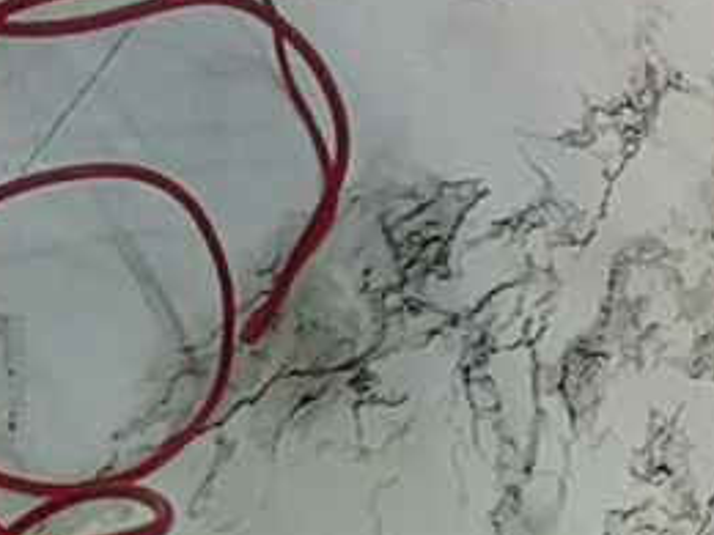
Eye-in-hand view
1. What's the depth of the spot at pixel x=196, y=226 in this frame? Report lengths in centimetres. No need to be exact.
~16 cm
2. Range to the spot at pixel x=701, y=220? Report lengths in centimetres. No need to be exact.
~29 cm
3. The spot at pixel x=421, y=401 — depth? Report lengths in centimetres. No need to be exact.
~18 cm
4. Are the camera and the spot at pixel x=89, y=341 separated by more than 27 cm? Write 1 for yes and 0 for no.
0
